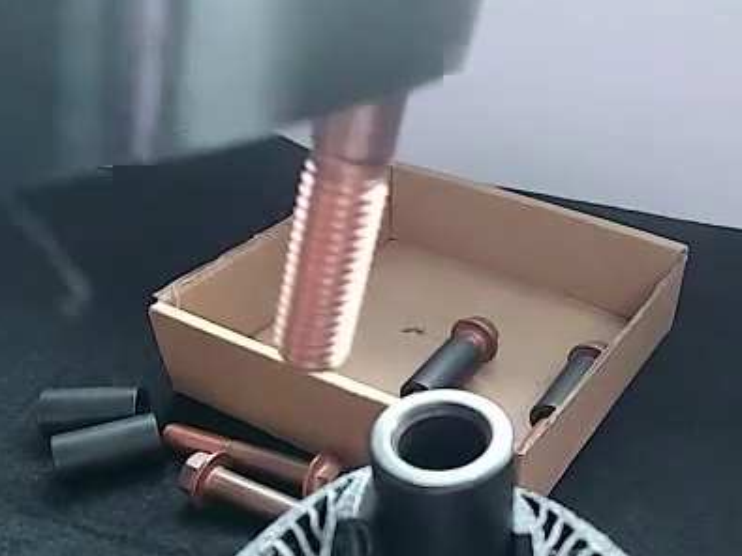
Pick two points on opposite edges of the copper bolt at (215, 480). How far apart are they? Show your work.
True span ≈ 3.5 cm
Edge pixels: (180, 474), (280, 492)
Span in the image = √((280 - 180)² + (492 - 474)²) = 102 px
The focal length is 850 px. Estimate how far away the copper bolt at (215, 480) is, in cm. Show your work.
Depth = focal length × true span / span in the image = 850 × 3.5 / 102 = 29.2 cm
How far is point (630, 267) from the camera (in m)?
0.38
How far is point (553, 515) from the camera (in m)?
0.12
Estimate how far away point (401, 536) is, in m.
0.12
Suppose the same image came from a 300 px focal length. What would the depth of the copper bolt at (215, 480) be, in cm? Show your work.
Depth = focal length × true span / span in the image = 300 × 3.5 / 102 = 10.3 cm
